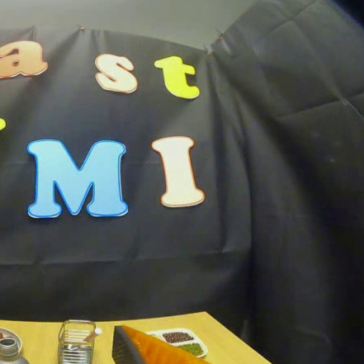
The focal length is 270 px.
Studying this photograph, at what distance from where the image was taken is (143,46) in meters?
1.050

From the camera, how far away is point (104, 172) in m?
0.840

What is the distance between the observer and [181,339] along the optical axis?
21.74 inches

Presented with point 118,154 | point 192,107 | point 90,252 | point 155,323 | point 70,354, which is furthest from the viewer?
point 192,107

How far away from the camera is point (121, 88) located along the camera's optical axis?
0.945 meters

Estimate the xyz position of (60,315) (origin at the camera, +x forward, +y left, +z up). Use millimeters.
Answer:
(687, 348, -481)

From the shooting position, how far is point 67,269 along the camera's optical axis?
28.55 inches

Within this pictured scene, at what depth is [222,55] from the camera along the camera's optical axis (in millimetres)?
1152

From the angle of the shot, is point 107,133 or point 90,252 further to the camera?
point 107,133

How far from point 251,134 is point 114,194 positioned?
0.597 meters

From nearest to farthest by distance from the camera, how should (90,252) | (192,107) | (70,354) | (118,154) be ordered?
1. (70,354)
2. (90,252)
3. (118,154)
4. (192,107)

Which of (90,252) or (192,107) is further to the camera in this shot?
(192,107)

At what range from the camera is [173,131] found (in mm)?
979

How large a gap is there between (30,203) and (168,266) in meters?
0.502

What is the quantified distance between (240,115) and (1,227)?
39.86 inches

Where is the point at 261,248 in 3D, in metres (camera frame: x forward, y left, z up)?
(0.905, -0.300, -0.239)

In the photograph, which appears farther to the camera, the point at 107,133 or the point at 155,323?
the point at 107,133

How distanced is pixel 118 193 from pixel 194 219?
0.276 m

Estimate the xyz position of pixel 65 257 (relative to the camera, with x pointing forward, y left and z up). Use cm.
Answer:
(73.0, 34.4, -26.5)

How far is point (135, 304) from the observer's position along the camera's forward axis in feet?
2.598

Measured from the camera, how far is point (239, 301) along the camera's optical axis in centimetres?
91.1

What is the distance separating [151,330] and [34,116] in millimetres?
839

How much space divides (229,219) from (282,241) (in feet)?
0.713
